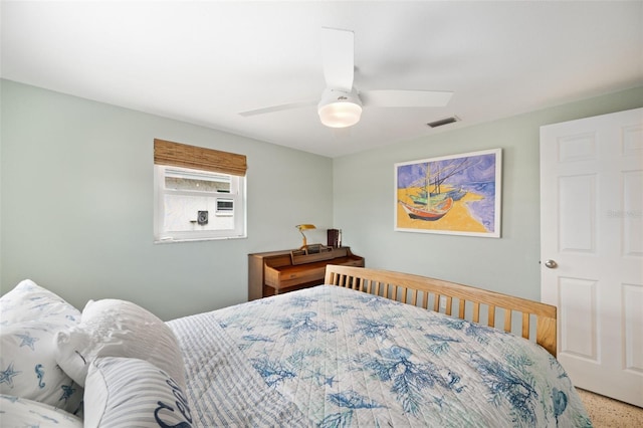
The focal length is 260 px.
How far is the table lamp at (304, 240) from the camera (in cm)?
347.9
